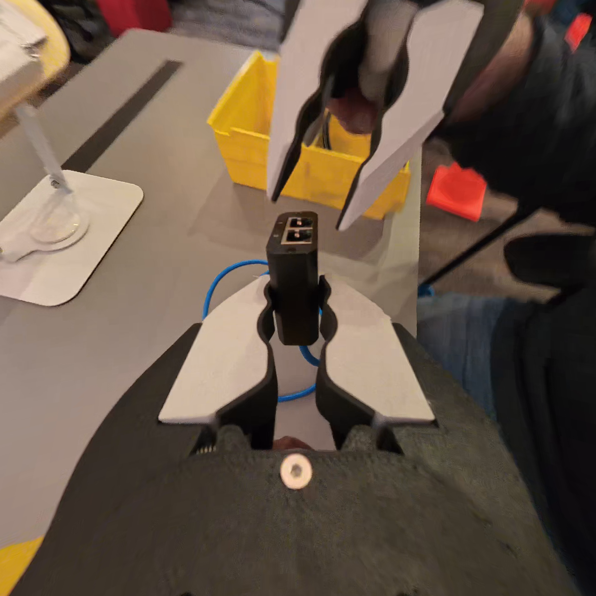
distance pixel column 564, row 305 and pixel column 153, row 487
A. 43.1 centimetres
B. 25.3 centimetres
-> A. 43.1 centimetres
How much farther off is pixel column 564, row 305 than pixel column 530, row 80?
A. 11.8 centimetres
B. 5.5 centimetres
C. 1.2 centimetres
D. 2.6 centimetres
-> A. 11.8 centimetres
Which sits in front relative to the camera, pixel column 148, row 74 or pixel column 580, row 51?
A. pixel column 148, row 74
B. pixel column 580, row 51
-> B. pixel column 580, row 51
